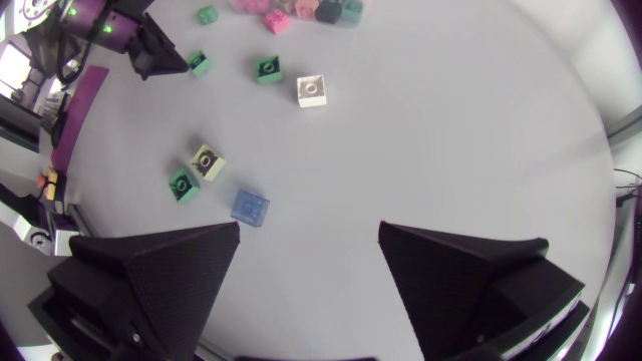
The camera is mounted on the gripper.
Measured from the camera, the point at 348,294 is 219 mm away.
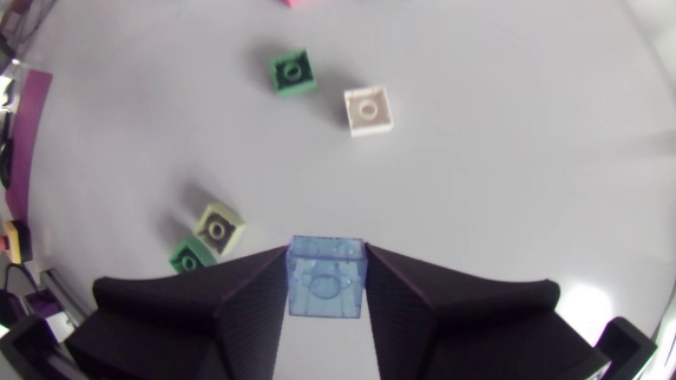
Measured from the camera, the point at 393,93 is 210 mm away.
